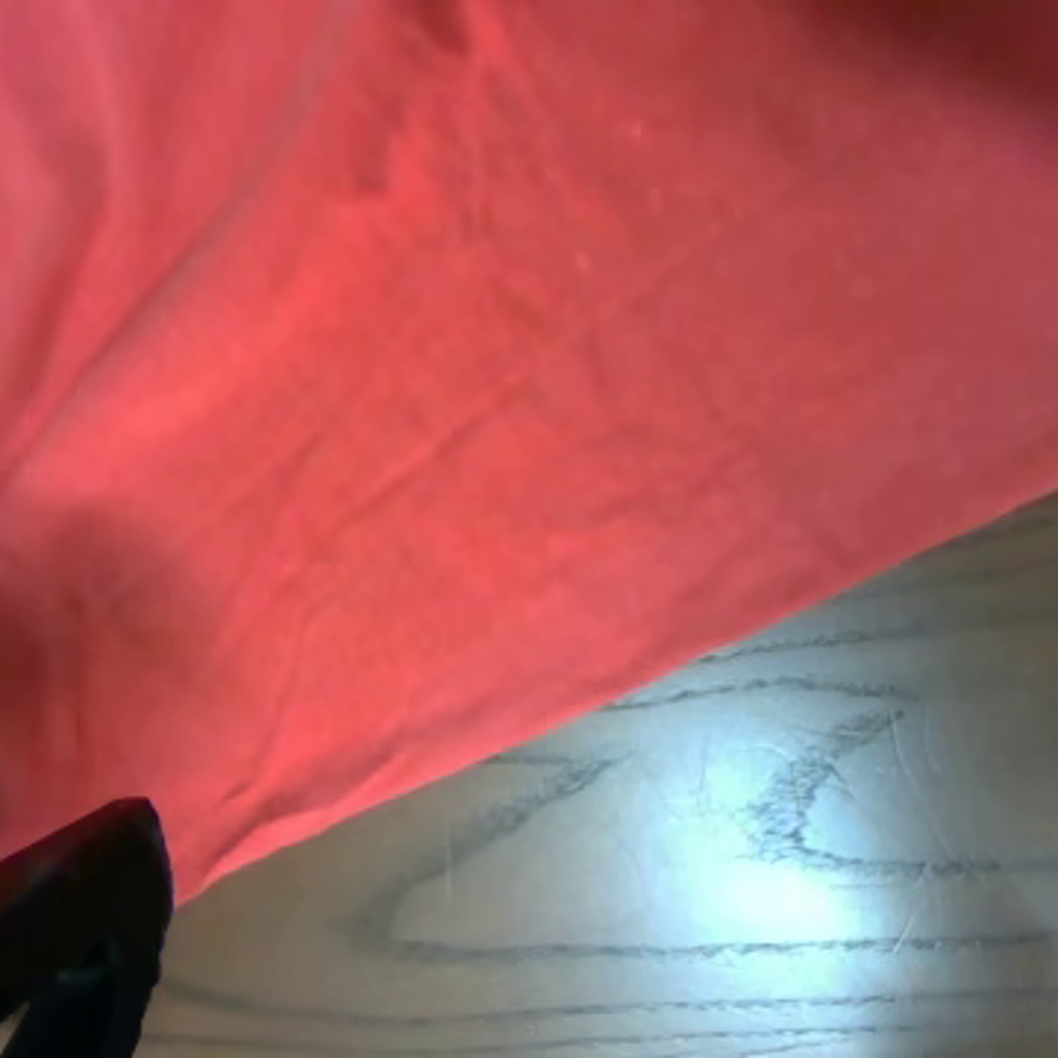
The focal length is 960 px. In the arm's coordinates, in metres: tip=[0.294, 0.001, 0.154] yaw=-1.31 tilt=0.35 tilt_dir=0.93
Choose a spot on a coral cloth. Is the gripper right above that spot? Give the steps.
Coral cloth: at (342, 362)
Spot straight below the gripper: (771, 560)
Error right in the picture: about -0.124 m
Error up in the picture: about 0.052 m
Picture right, in the arm's axes = (cos(yaw), sin(yaw)) = (cos(-1.31), sin(-1.31)) = (0.258, -0.966)
Picture up, in the arm's axes = (-sin(yaw), cos(yaw)) = (0.966, 0.258)
Move = error right * picture right + error up * picture up = -0.124 * (0.258, -0.966) + 0.052 * (0.966, 0.258) = (0.018, 0.133) m
New position = tip + move = (0.294, 0.001) + (0.018, 0.133) = (0.312, 0.134) m
Length of the move = sqrt(0.018^2 + 0.133^2) = 0.134 m
Lined up (within 0.02 m)? 0.134 >= 0.02, so no
